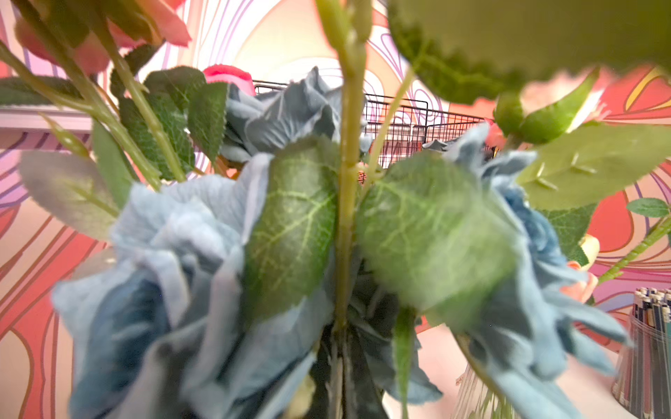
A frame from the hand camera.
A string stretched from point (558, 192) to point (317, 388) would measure 123 millimetres.
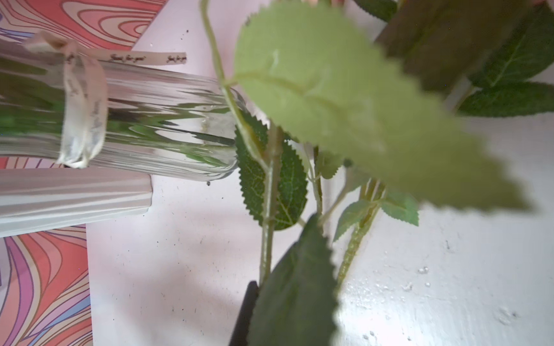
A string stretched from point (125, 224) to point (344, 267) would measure 476 millimetres.
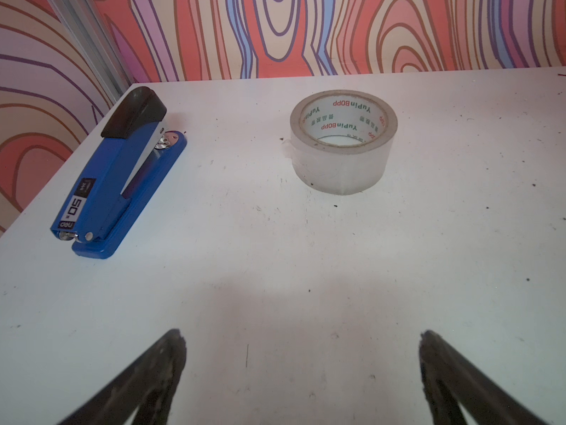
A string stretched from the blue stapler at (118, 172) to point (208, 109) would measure 162 millimetres.
